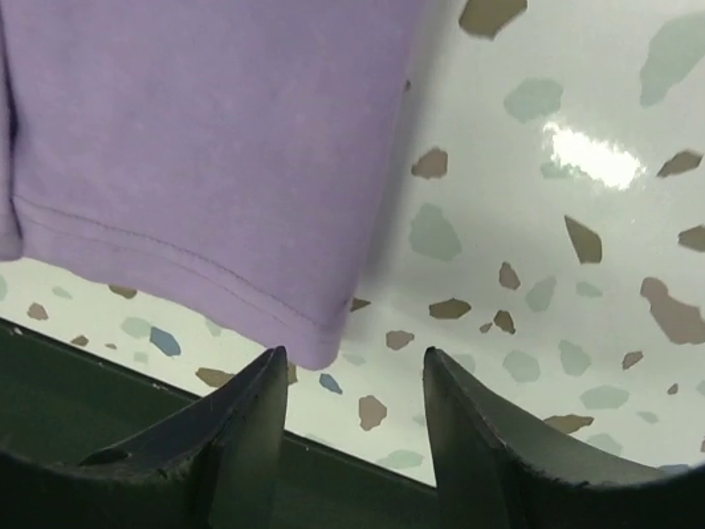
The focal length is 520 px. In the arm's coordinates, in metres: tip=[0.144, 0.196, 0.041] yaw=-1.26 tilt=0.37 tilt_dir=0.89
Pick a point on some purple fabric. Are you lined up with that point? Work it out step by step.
Purple fabric: pixel (206, 113)
Going straight down, the gripper lands at: (377, 293)
Gap right in the image ≈ -0.053 m
Gap up in the image ≈ 0.059 m
Image right, in the arm's axes = (cos(yaw), sin(yaw)) = (cos(-1.26), sin(-1.26)) = (0.306, -0.952)
Image up, in the arm's axes = (-sin(yaw), cos(yaw)) = (0.952, 0.306)
Move = gap right · image right + gap up · image up = -0.053 · (0.306, -0.952) + 0.059 · (0.952, 0.306) = (0.040, 0.069) m
Goal = tip + move = (0.144, 0.196) + (0.040, 0.069) = (0.184, 0.265) m
Distance to move = √(0.040² + 0.069²) = 0.080 m
Lined up (within 0.02 m)? 0.080 ≥ 0.02, so no
